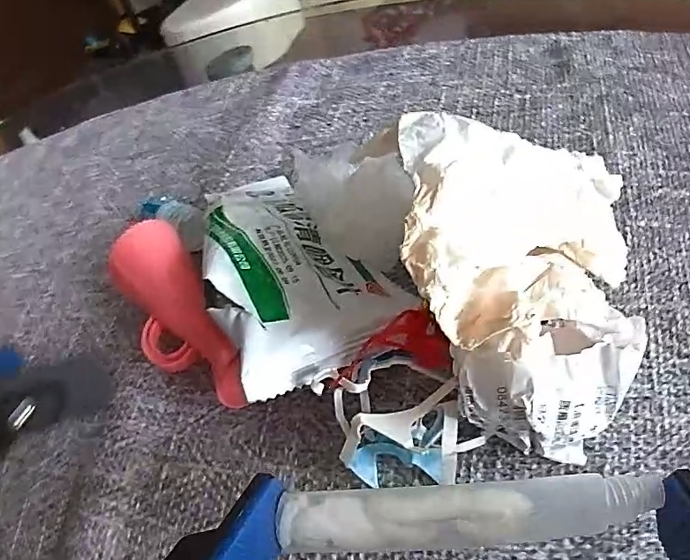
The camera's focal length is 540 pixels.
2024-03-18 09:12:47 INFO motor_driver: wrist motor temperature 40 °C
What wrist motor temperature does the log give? The log gives a wrist motor temperature of 40 °C.
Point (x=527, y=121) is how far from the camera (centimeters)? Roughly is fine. 25 centimeters.
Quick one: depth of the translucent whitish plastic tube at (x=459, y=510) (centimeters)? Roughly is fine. 10 centimeters.
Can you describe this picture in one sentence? A pile of mixed litter, including crumpled paper, a white and green packet and a pinkish-red plastic item, sits on a grey woven fabric surface, with a whitish tube between blue gripper parts in front.
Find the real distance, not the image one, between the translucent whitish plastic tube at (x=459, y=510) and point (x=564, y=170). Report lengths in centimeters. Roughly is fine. 11 centimeters.
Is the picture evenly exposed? No, the crumpled paper on the right is so bright that it looks washed out.
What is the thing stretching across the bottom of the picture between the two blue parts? A translucent whitish plastic tube
